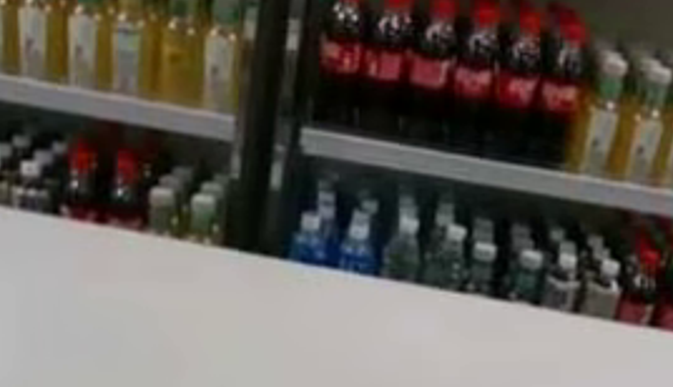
Q: Compute the norm of the vector from the spot at pixel x=418, y=101 to the spot at pixel x=571, y=6. I need it in metres. Digits only.
A: 0.44
Q: How much distance separates the camera from the spot at pixel x=659, y=101? I need it in metres. Digits only.
A: 1.32
Q: In this picture, how far from the camera is the spot at pixel x=26, y=260? I need it in metres. Digits only.
A: 0.60
Q: Please tell me the depth of the spot at pixel x=418, y=101 as seen from the camera. I need it in metres. Digits only.
A: 1.37
